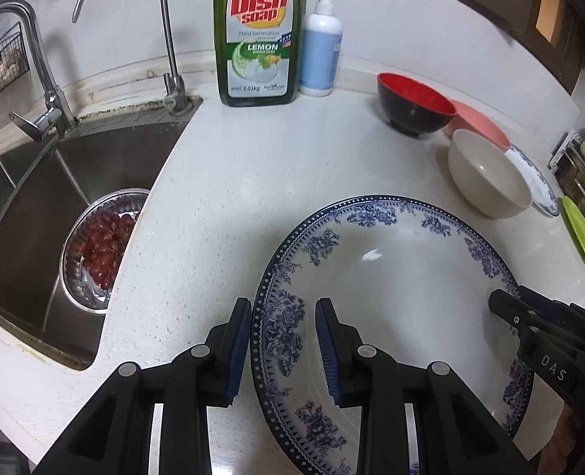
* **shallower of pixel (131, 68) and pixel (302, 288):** pixel (302, 288)
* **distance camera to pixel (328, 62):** 277 millimetres
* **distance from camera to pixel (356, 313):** 133 millimetres
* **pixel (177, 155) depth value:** 231 millimetres
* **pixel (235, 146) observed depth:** 243 millimetres
